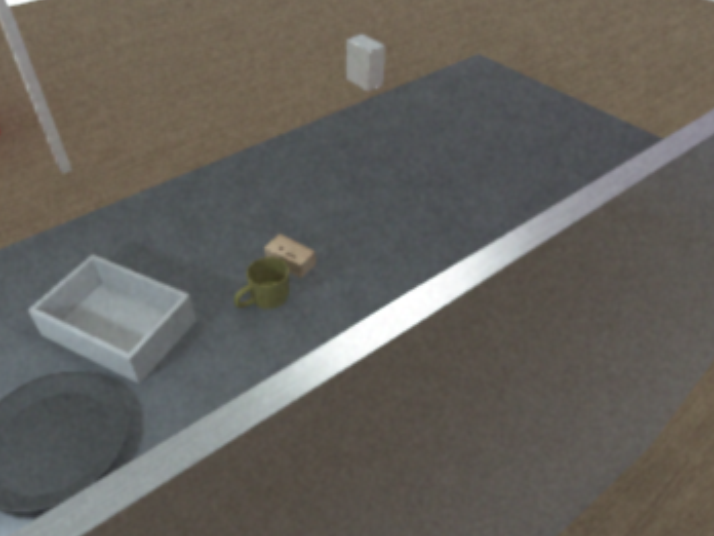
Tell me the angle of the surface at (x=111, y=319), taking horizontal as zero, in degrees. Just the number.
0
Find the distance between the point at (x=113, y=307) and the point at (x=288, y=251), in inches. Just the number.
12.6
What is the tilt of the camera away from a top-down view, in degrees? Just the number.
46
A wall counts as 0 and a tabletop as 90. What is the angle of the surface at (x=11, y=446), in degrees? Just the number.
90
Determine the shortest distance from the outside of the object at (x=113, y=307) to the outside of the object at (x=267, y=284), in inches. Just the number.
2.7
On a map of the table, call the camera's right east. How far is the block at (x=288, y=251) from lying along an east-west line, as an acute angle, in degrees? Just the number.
34
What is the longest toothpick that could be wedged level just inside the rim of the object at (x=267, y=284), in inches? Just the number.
2.7
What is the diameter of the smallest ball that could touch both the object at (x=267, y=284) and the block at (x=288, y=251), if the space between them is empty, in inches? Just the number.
1.2
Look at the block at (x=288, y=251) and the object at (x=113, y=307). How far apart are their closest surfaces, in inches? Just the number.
7.2
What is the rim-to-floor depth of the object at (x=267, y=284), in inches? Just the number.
2.2
